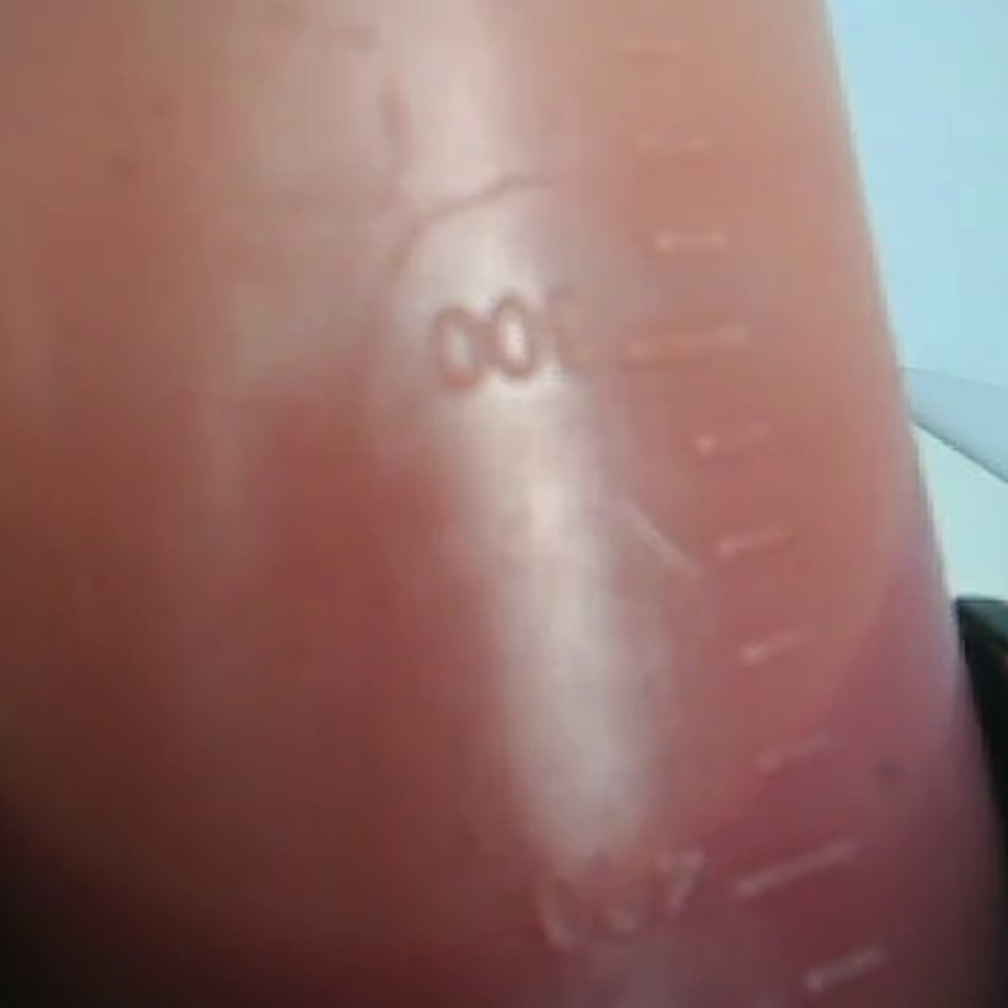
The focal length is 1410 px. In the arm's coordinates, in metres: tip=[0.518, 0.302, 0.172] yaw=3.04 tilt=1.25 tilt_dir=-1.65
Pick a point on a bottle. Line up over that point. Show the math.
Bottle: at (412, 524)
Going straight down, the gripper lands at: (517, 773)
Gap right in the picture ≈ -0.006 m
Gap up in the picture ≈ -0.018 m (as if seen from straight overhead; perspective puts the point's pixel above the landing spot)
Picture right, in the arm's axes = (cos(yaw), sin(yaw)) = (cos(3.04), sin(3.04)) = (-0.995, 0.101)
Picture up, in the arm's axes = (-sin(yaw), cos(yaw)) = (-0.101, -0.995)
Move = gap right × picture right + gap up × picture up = -0.006 × (-0.995, 0.101) + (-0.018) × (-0.101, -0.995) = (0.008, 0.017) m
Target = tip + move = (0.518, 0.302) + (0.008, 0.017) = (0.526, 0.319) m
Distance to move = √(0.008² + 0.017²) = 0.019 m
Lined up already (within 0.02 m)? 0.019 < 0.02, so yes
